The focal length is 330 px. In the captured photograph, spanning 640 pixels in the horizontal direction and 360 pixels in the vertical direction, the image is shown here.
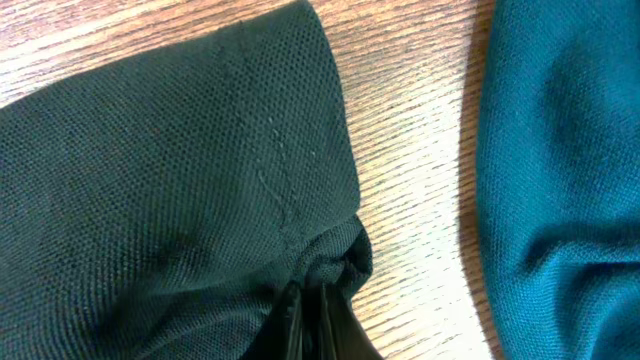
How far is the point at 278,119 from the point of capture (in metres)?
0.070

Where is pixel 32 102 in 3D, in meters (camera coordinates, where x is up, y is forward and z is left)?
(0.016, 0.067, 0.060)

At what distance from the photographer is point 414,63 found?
0.101 m

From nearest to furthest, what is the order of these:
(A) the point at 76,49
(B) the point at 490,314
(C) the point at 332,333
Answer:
(C) the point at 332,333
(A) the point at 76,49
(B) the point at 490,314

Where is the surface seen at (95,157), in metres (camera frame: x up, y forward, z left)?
(0.004, 0.066, 0.045)

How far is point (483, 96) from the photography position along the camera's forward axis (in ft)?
0.329

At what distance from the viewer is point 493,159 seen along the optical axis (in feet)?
0.324

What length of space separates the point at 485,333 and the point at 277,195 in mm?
92

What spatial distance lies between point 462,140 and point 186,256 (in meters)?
0.088

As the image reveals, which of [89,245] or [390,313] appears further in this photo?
[390,313]

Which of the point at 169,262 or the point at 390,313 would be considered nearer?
the point at 169,262

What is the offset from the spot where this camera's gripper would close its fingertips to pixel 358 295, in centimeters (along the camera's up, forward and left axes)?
(-0.3, 1.1, -1.4)

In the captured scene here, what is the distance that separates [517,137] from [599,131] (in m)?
0.021

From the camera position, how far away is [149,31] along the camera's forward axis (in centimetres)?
9.2

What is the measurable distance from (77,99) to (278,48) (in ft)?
0.145

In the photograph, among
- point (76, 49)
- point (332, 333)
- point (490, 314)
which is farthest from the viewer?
point (490, 314)

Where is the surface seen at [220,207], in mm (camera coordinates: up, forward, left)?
(-6, 71, 21)

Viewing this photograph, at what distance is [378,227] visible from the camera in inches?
4.10

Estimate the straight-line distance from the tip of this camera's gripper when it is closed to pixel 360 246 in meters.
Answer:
0.020

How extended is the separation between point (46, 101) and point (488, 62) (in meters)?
0.116

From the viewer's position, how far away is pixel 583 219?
0.321 feet

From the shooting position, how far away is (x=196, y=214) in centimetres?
7.0

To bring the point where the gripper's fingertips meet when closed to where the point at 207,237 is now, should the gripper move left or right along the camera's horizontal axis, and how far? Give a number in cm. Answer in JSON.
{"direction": "left", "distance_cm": 2.4}

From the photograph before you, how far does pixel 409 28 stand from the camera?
100 mm

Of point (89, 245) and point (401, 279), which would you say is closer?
point (89, 245)

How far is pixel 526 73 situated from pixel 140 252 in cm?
11.3
